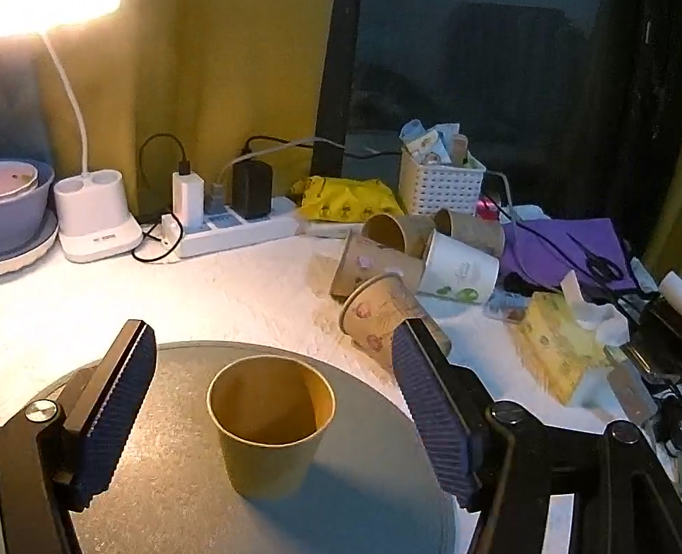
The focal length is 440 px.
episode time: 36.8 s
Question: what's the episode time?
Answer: 36.8 s

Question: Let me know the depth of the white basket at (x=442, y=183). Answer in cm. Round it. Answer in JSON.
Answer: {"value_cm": 54}

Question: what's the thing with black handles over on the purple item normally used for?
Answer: Those are scissors, used for cutting things like paper or tape.

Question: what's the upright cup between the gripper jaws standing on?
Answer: It's standing on a round grey surface on the table.

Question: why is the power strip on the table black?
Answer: It isn't, the power strip is white.

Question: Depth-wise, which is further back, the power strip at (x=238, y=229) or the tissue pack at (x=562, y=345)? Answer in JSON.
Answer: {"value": "power strip"}

